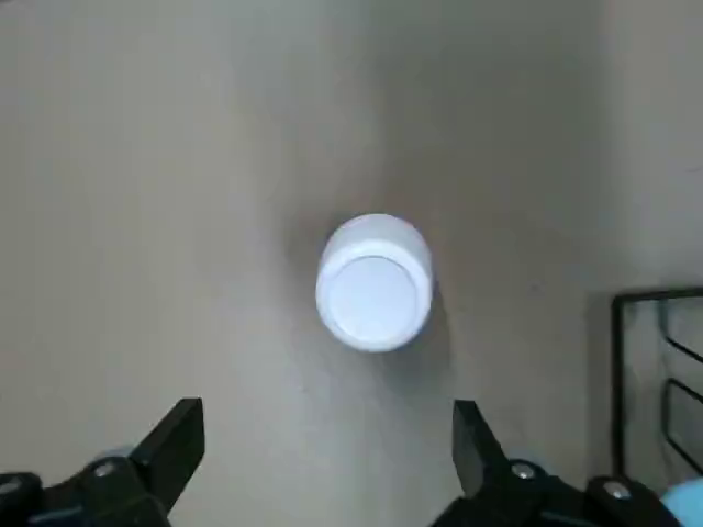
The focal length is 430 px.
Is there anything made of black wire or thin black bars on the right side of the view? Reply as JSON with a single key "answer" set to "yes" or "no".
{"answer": "yes"}
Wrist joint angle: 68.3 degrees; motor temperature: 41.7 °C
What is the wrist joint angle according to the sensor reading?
The wrist joint angle is 68.3 degrees.
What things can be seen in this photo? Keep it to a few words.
White cylindrical object, black wire rack, light blue object, black gripper fingers
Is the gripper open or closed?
The gripper is open, with its two fingers spread apart.
Between pixel 33,101 and the point at 618,384, what's the distance?
Roughly 17.4 inches
